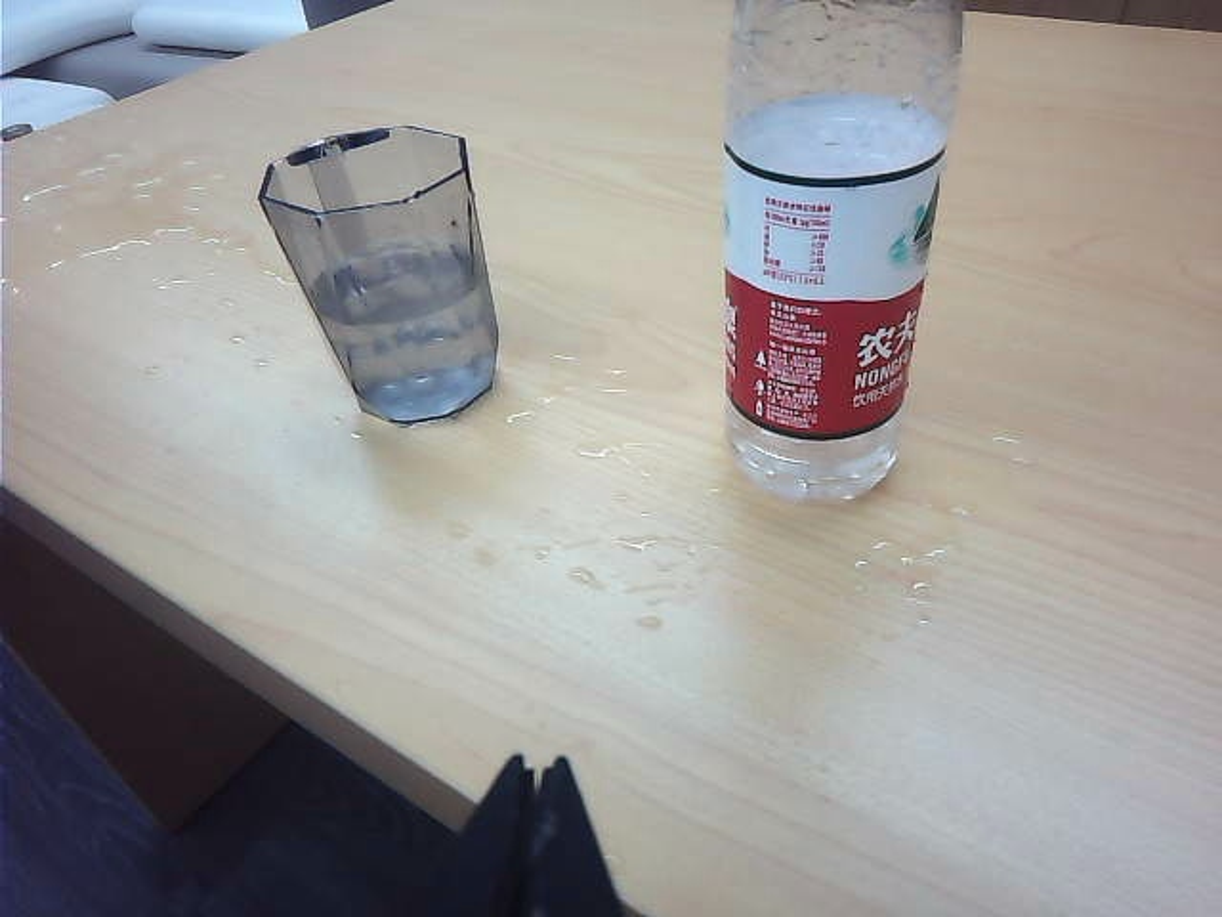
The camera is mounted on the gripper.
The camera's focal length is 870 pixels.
Based on this photo, what's the distance between the bottle at [831, 268] and the mug at [392, 287]?
Answer:
Roughly 17.1 cm in a straight line.
Determine the length of the mug.
Answer:
Looks like 12.3 cm.
Now determine: the mug or the bottle, which is farther from the camera?
Answer:
The mug is more distant.
In this image, is the mug narrower than 10 cm?
Answer:
Yes.
